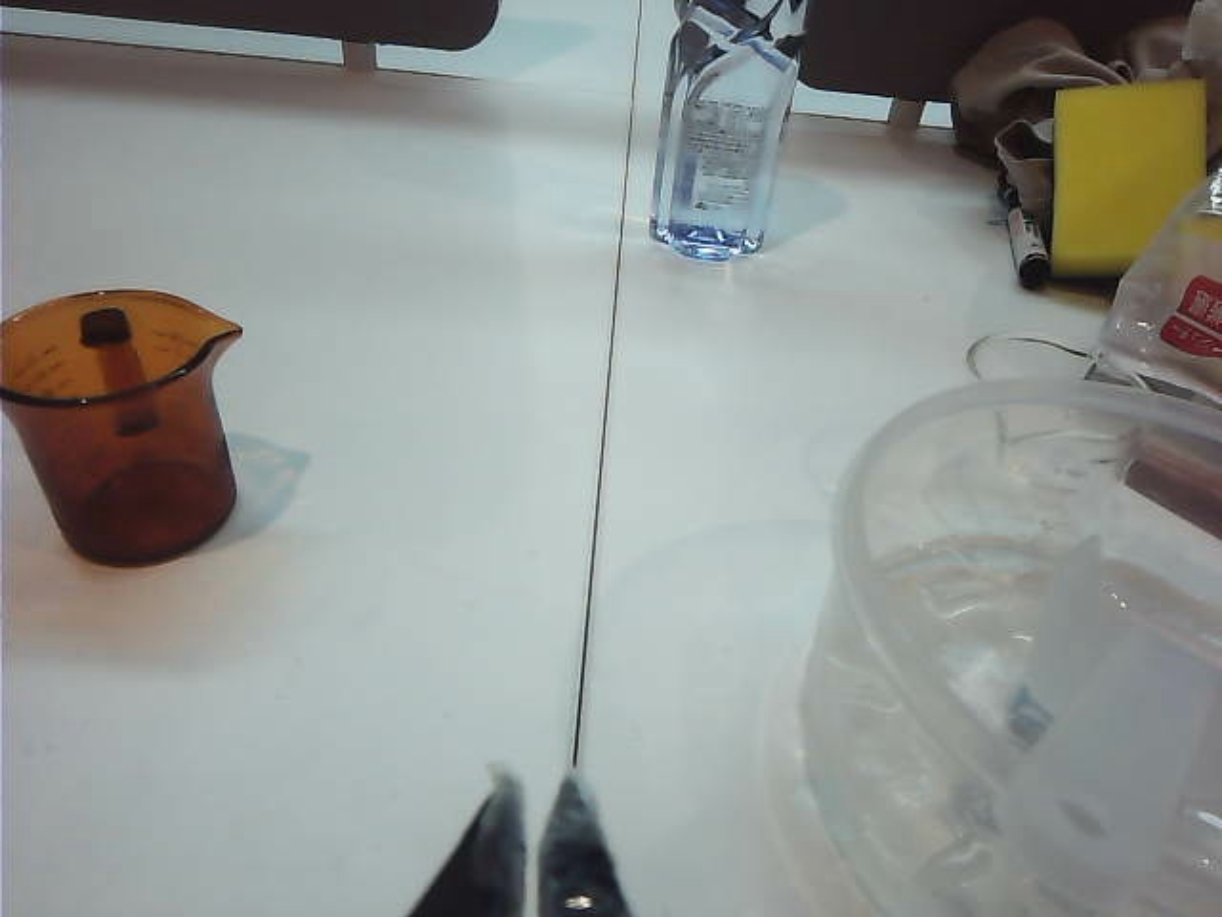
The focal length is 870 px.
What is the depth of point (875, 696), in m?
0.226
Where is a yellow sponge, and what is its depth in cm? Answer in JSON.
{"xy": [1131, 142], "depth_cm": 44.3}
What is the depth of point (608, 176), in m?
0.520
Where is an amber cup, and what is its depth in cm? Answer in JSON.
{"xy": [107, 400], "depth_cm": 21.9}
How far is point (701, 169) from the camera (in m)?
0.424
